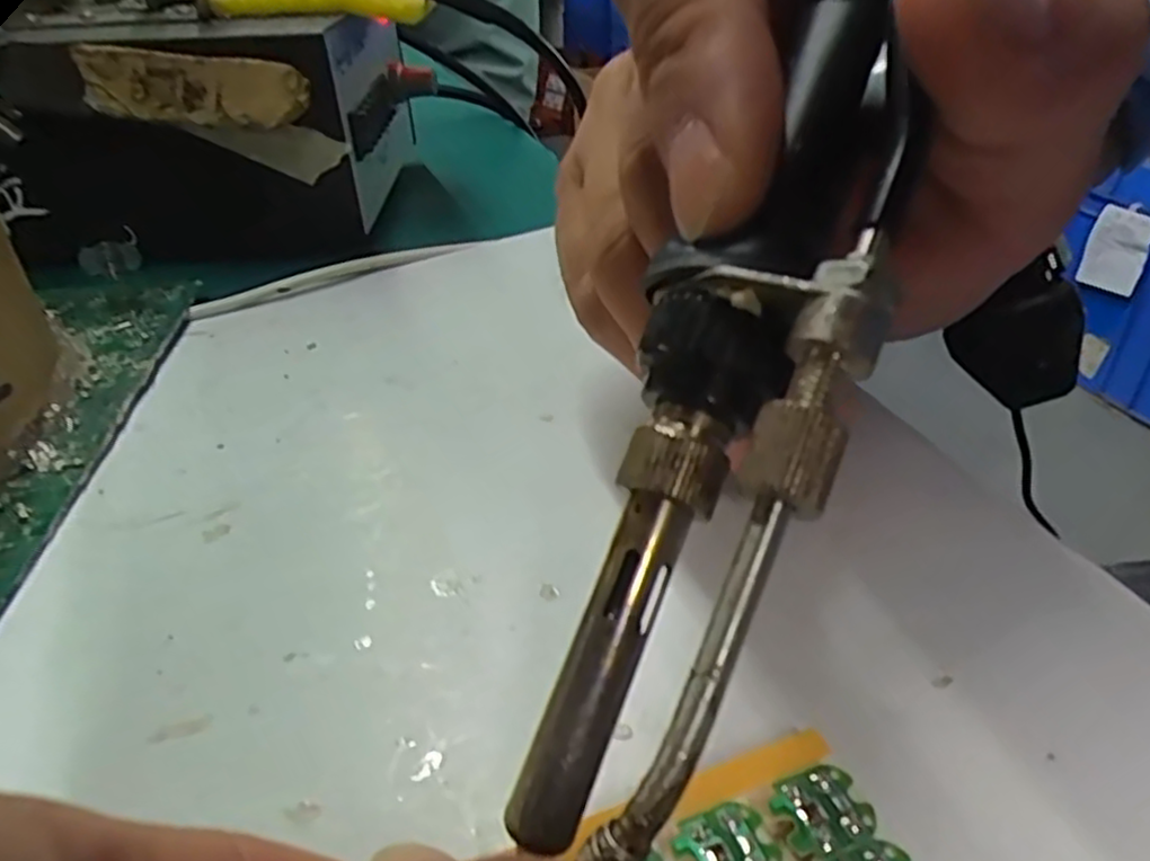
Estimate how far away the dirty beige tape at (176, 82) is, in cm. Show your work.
Opposite edges: (81, 77), (309, 99)
Real span ≈ 6.4 cm
Span in pixels = √((309 - 81)² + (99 - 77)²) = 229 px
Focal length ≈ 760 px
Distance = focal length × real span / span in pixels = 760 × 6.4 / 229 = 21.2 cm
